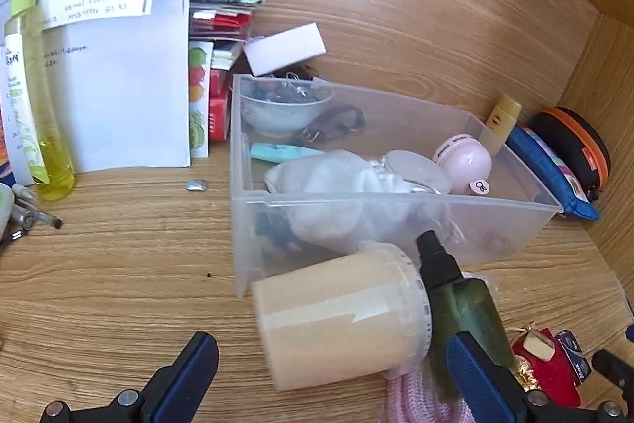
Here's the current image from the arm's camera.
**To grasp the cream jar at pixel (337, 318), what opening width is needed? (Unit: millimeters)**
Looks like 68 millimeters.

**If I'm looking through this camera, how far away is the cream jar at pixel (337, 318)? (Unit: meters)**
Depth: 0.113 meters.

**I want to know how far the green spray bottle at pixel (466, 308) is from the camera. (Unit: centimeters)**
Around 12.7 centimeters.

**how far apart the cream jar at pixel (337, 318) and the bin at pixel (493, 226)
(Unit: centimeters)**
Straight line: 14.3 centimeters.

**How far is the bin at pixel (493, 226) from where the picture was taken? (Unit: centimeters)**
Somewhere near 19.0 centimeters.

